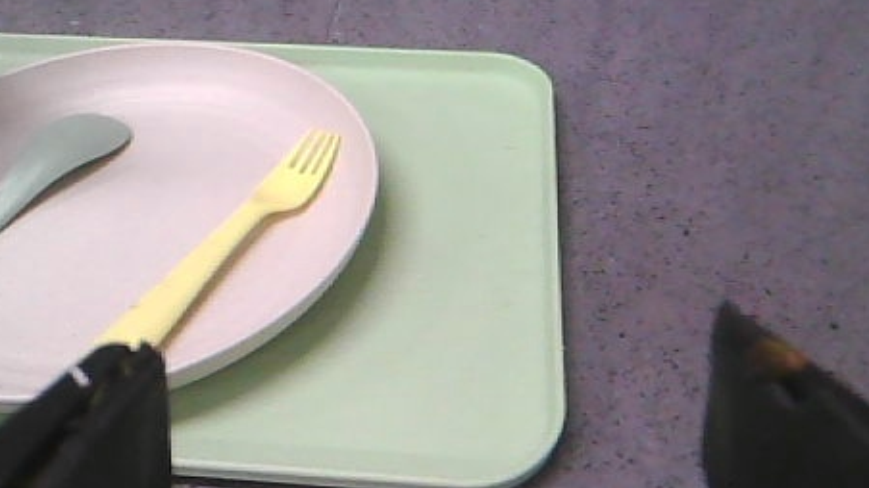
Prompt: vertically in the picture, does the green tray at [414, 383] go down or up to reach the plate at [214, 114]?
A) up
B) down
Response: A)

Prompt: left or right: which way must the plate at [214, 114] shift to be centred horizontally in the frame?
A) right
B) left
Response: A)

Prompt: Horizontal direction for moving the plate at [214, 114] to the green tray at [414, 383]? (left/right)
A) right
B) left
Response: A)

